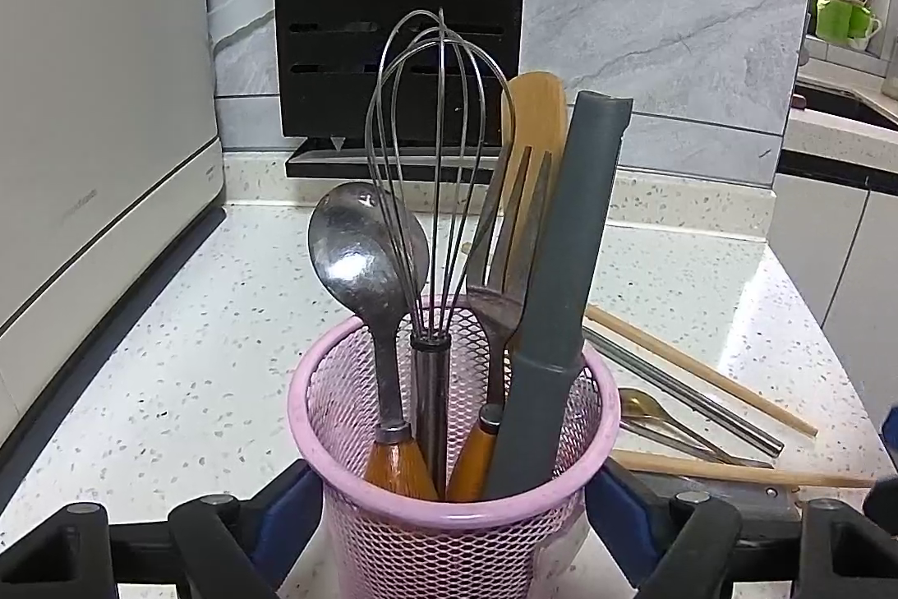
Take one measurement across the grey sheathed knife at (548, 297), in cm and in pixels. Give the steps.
Actual size ~ 1.5 cm
Endpoints: (526, 293), (585, 304)
Size in pixels = sqrt((585 - 526)**2 + (304 - 293)**2) = 60 px
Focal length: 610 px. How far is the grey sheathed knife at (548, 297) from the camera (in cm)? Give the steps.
Distance = focal length * actual size / size in pixels = 610 * 1.5 / 60 = 15.2 cm
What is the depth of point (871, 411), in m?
1.189
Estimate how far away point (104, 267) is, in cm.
30.9
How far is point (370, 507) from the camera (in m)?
0.123
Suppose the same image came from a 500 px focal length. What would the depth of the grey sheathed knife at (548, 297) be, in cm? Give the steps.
Distance = focal length * actual size / size in pixels = 500 * 1.5 / 60 = 12.5 cm
